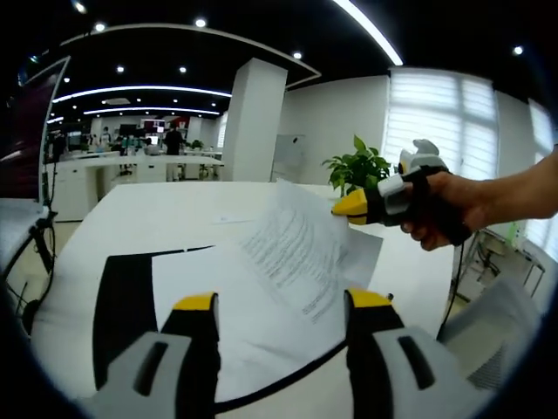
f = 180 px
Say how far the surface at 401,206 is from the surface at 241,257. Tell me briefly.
Estimated: 0.29 m.
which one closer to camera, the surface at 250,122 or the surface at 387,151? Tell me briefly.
The surface at 387,151, I think.
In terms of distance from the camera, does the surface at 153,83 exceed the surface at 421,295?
Yes
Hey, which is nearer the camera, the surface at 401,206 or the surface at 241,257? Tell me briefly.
Looks like the surface at 401,206.
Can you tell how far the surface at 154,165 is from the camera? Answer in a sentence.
I'd estimate 1.78 m.
